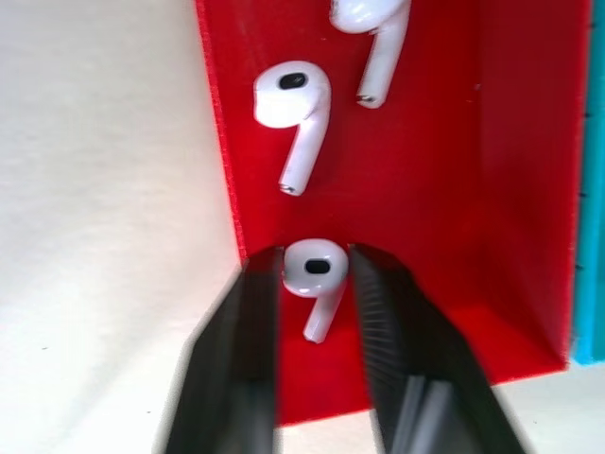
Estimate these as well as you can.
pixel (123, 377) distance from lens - 14 cm
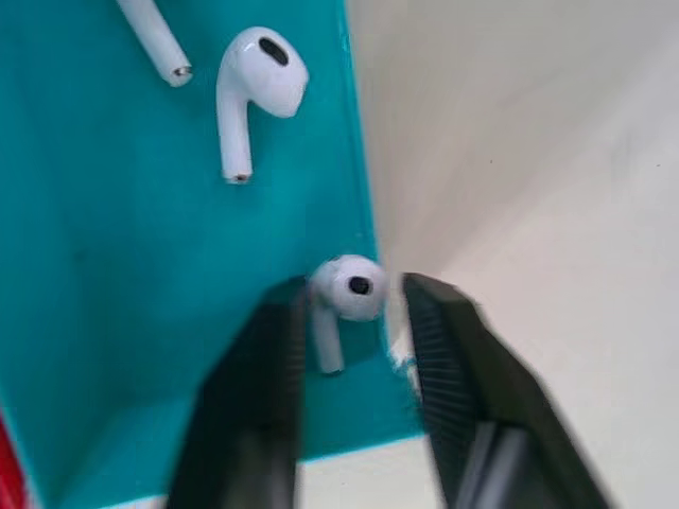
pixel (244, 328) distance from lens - 7 cm
